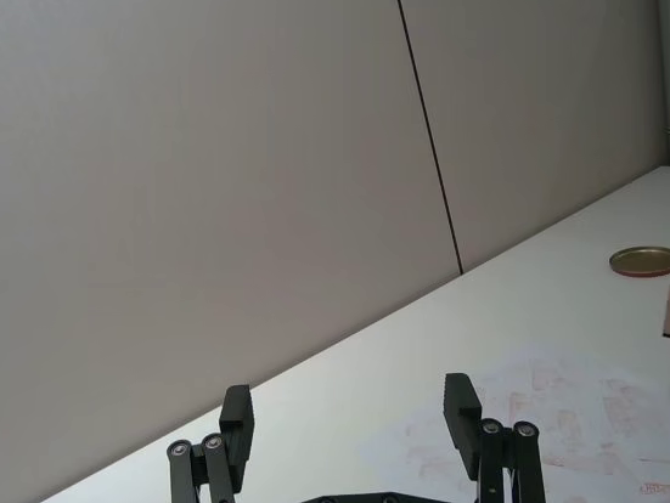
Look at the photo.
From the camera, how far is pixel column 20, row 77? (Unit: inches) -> It's about 14.2in away.
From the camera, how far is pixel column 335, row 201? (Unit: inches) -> It's about 20.3in away.
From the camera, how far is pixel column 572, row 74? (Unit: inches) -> It's about 26.3in away.
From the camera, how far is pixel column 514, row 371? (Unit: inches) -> It's about 16.4in away.
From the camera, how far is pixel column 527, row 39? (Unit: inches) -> It's about 24.2in away.
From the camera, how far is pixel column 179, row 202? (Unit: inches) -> It's about 17.1in away.
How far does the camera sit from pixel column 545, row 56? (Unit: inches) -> That's 25.0in.
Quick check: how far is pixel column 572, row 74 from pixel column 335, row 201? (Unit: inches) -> About 16.3in.
